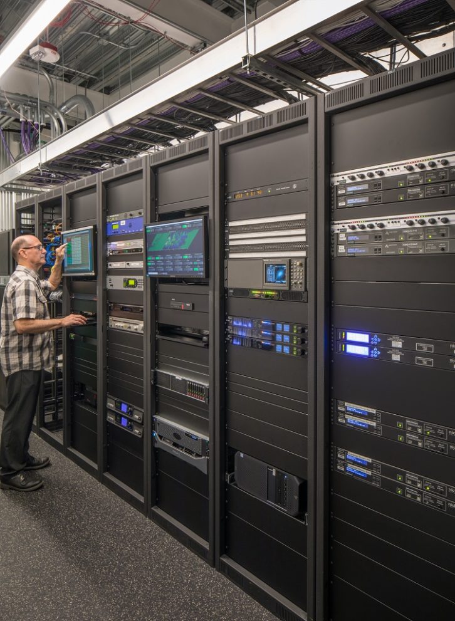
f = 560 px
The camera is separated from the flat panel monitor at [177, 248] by 10.1 feet.
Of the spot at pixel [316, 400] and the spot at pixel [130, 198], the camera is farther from the spot at pixel [130, 198].
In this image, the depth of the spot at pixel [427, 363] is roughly 7.3 feet.
